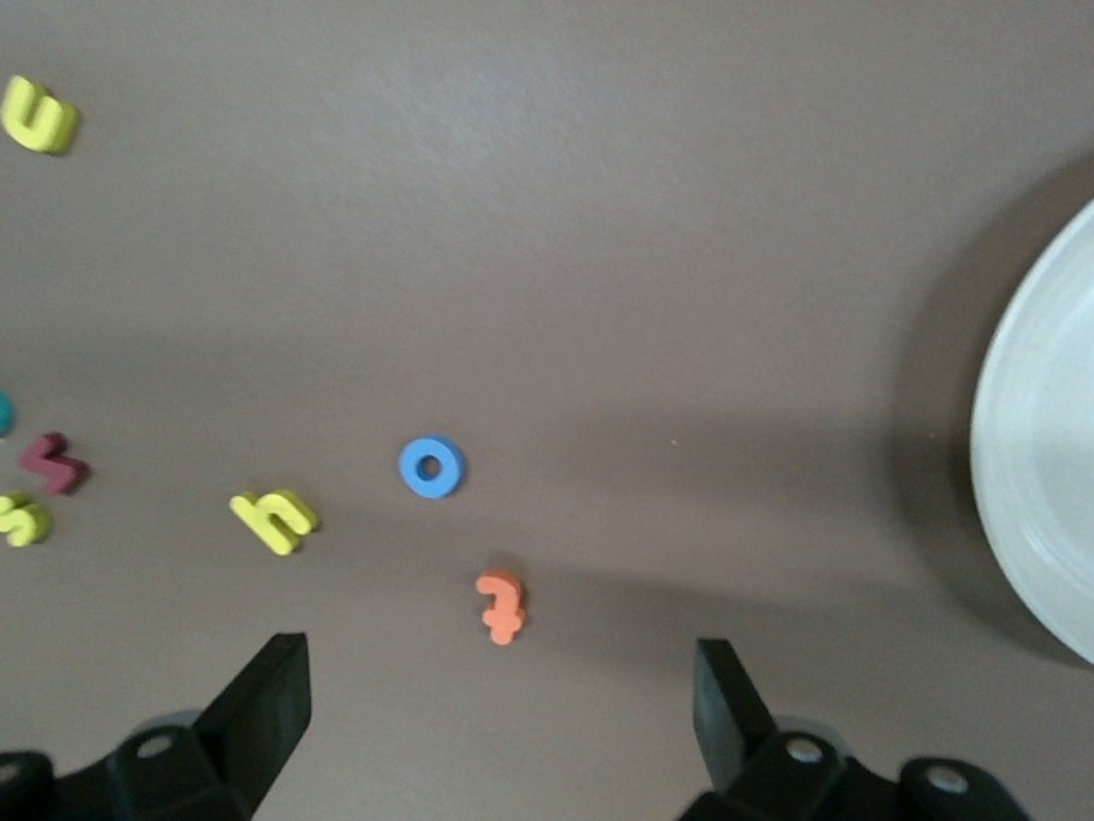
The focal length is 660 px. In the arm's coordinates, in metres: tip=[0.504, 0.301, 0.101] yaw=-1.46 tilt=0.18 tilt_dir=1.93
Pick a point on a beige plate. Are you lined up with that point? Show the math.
Beige plate: at (1046, 464)
Where the gripper would land: (570, 514)
Error right in the image ≈ 0.172 m
Error up in the image ≈ 0.028 m
Image right, in the arm's axes = (cos(yaw), sin(yaw)) = (cos(-1.46), sin(-1.46)) = (0.111, -0.994)
Image up, in the arm's axes = (-sin(yaw), cos(yaw)) = (0.994, 0.111)
Move = error right * image right + error up * image up = 0.172 * (0.111, -0.994) + 0.028 * (0.994, 0.111) = (0.047, -0.168) m
Target = tip + move = (0.504, 0.301) + (0.047, -0.168) = (0.551, 0.133) m
Distance to move = sqrt(0.047^2 + (-0.168)^2) = 0.174 m
Lined up (within 0.02 m)? 0.174 >= 0.02, so no
